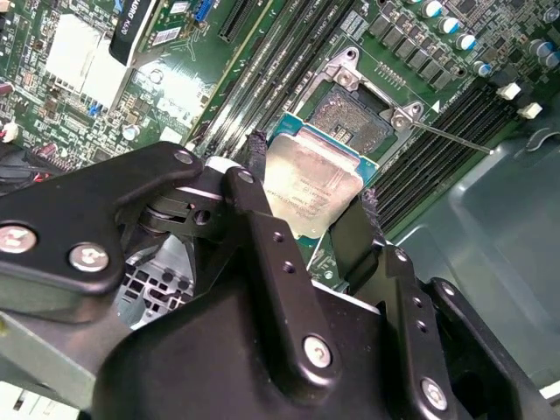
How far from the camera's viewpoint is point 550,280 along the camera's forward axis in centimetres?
16.2

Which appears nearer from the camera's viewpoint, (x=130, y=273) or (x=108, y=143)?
(x=108, y=143)

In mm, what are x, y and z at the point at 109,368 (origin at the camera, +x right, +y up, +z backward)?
(-26, -25, -53)

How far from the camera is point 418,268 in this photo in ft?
0.790

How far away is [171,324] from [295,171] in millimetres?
92

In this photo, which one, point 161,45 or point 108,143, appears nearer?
point 161,45

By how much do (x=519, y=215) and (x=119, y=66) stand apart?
0.833 feet

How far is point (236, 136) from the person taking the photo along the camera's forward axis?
238 millimetres

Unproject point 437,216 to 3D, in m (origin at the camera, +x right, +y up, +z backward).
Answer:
(0.116, -0.006, -0.253)

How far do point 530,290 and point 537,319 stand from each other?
0.051ft

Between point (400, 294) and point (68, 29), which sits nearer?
point (400, 294)

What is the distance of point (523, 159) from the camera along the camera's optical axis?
8.62 inches

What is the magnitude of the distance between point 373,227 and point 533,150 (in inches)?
5.93

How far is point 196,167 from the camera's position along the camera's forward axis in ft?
0.344

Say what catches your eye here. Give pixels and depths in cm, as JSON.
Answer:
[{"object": "cpu", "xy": [308, 185], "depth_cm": 14.5}, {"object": "thin metal lever", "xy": [451, 136], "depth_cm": 23.3}]

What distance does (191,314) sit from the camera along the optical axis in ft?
0.211

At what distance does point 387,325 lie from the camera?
0.288ft

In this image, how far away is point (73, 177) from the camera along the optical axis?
0.075 meters
